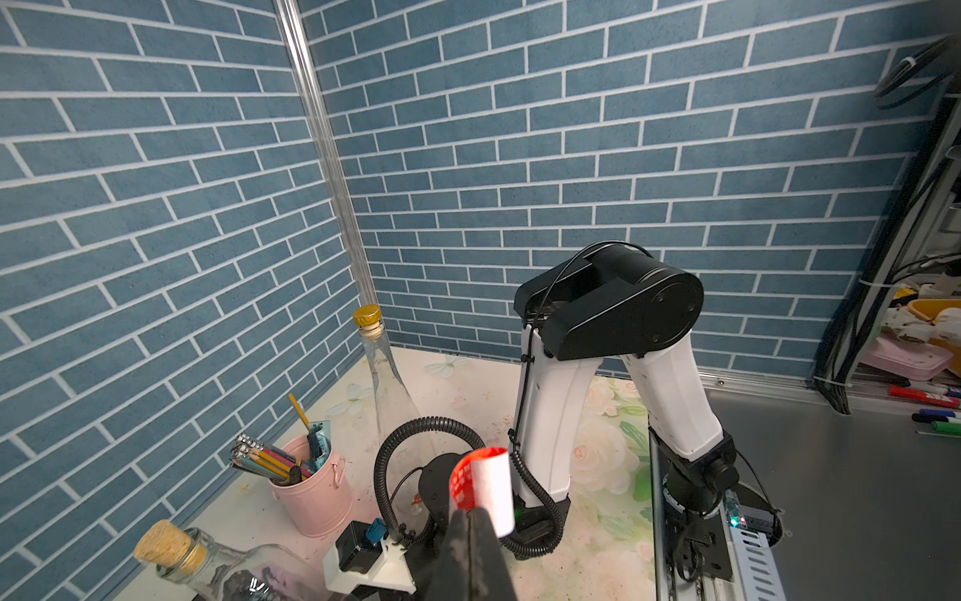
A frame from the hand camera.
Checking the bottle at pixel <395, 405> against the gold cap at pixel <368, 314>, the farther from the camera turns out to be the bottle.
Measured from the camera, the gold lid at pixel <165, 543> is 10 in away.
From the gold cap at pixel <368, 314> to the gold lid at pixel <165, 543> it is 9 in.
